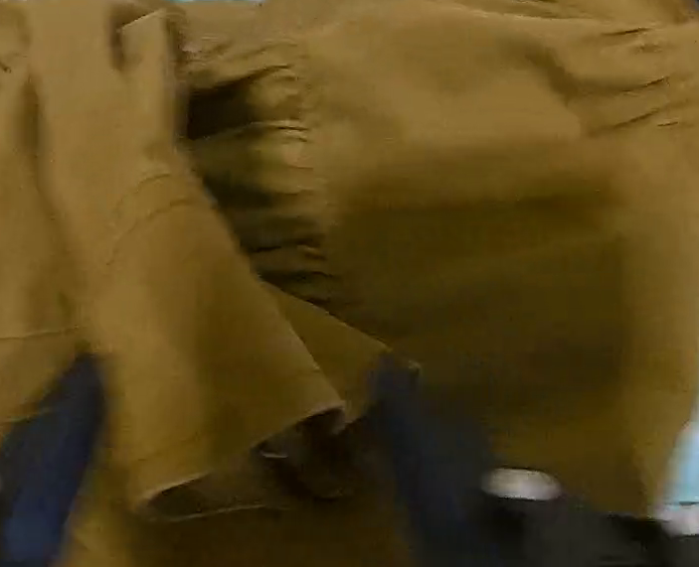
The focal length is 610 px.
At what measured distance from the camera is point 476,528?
0.255 ft

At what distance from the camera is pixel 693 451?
0.551 ft

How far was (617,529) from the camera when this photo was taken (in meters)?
0.08

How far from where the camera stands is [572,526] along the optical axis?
0.08 m
